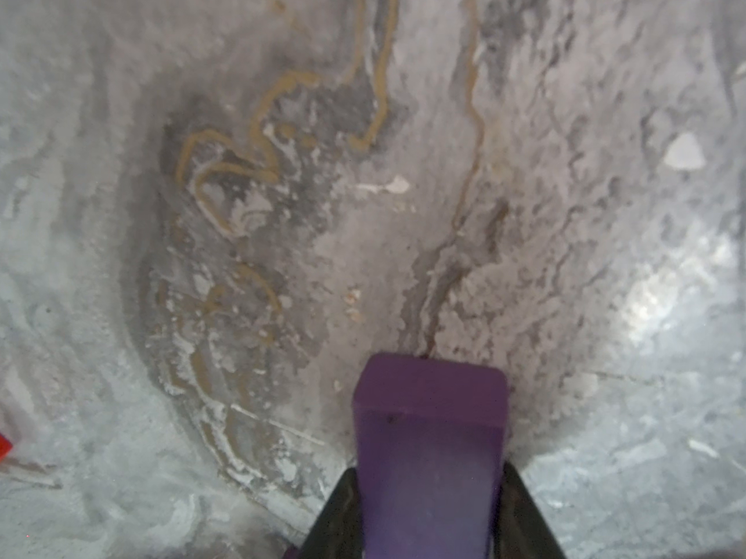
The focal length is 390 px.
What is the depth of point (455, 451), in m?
0.08
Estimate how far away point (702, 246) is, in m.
0.07
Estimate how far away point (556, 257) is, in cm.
7.2
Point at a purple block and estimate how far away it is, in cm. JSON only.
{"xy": [428, 407], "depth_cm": 7.5}
